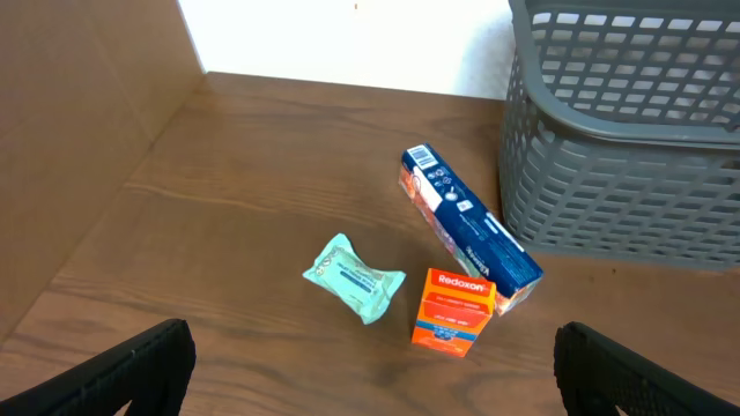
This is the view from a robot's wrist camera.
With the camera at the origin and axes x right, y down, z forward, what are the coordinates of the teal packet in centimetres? (-0.9, 10.3, 48.7)
